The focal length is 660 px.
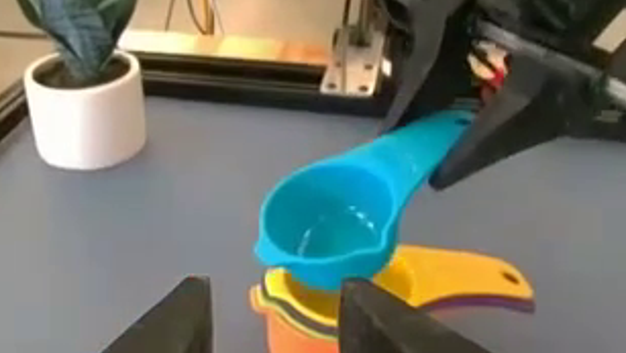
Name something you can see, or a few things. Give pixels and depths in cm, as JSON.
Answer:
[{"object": "bowl", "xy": [329, 225], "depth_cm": 33.1}]

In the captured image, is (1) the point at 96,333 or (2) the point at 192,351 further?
(1) the point at 96,333

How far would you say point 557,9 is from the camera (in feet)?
1.071

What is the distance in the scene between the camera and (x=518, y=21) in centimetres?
33.7

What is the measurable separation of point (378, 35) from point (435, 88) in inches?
15.22

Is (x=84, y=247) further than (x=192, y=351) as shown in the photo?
Yes

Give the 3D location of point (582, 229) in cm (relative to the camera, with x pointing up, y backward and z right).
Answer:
(-3.8, -50.1, 18.8)

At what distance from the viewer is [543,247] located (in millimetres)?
479

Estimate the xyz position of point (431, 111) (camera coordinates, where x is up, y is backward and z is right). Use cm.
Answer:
(3.4, -36.3, 6.1)

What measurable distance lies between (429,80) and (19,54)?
2838 millimetres

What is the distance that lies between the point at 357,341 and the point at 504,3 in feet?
0.919

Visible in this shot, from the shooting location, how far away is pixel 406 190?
12.20 inches

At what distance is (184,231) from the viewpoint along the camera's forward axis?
0.469 meters

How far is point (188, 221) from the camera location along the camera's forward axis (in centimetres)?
47.9

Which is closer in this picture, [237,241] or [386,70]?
[237,241]

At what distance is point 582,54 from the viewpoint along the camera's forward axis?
0.324m

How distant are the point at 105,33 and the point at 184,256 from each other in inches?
7.49

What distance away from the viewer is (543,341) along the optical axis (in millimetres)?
403
